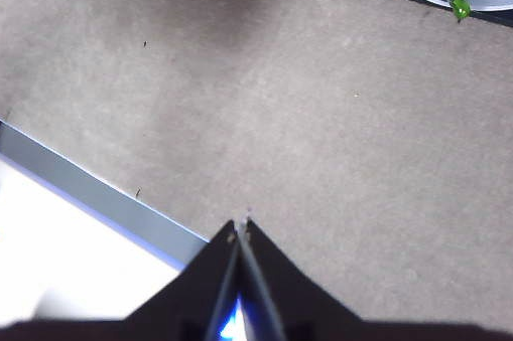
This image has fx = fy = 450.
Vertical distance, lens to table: 381 millimeters.
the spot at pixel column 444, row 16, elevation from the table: 0 millimeters.
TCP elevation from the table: 258 millimeters.
